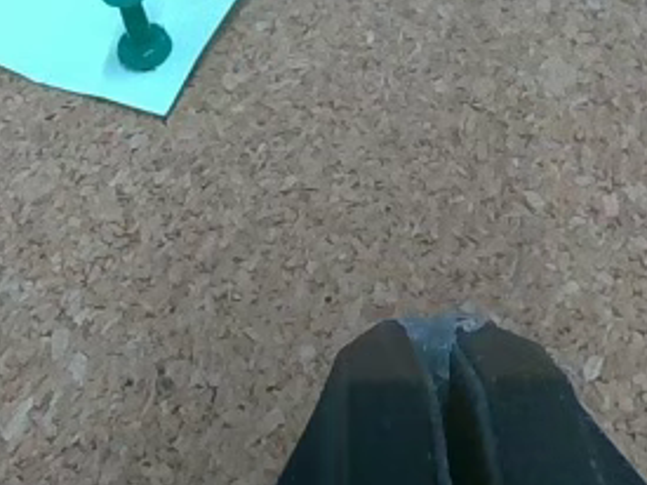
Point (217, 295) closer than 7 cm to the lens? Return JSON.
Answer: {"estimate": false}
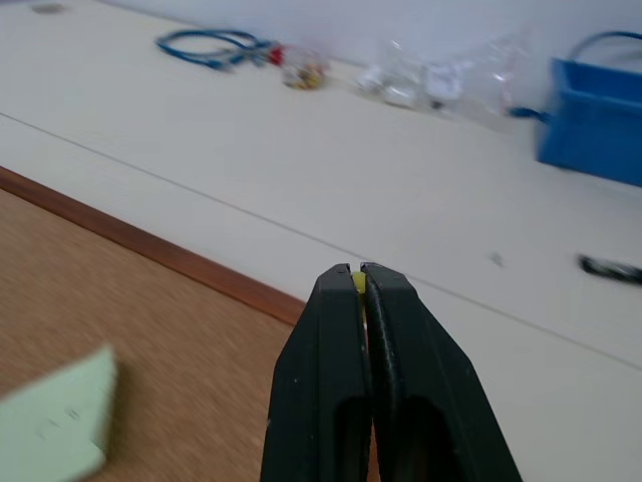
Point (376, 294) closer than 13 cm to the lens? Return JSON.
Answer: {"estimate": true}
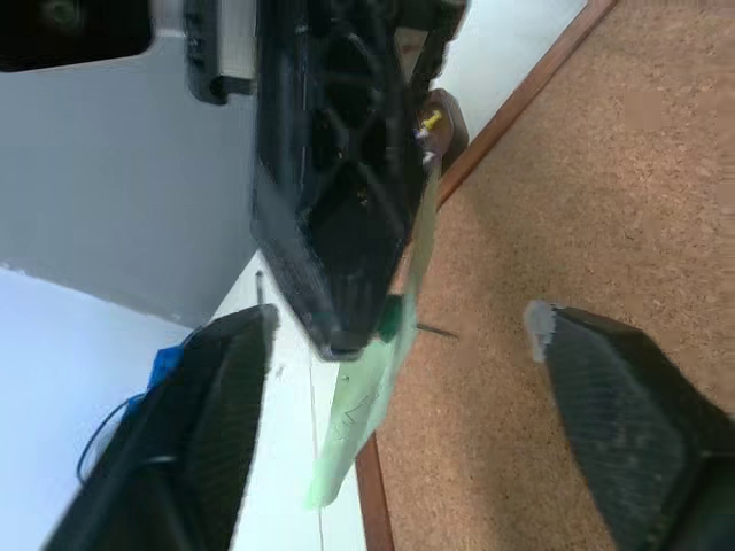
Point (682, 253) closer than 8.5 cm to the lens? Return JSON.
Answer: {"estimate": false}
